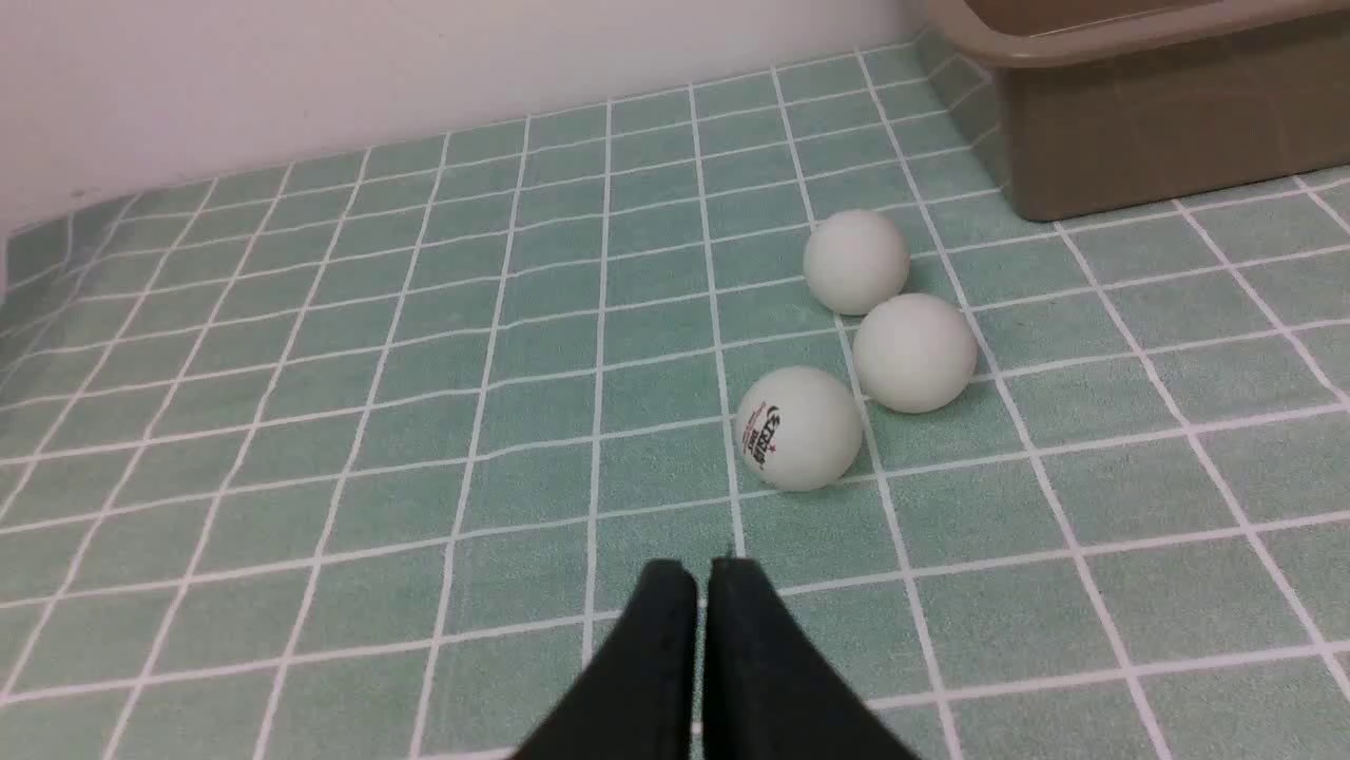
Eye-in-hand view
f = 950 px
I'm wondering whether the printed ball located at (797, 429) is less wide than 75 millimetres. Yes
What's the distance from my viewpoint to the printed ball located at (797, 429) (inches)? About 11.6 inches.
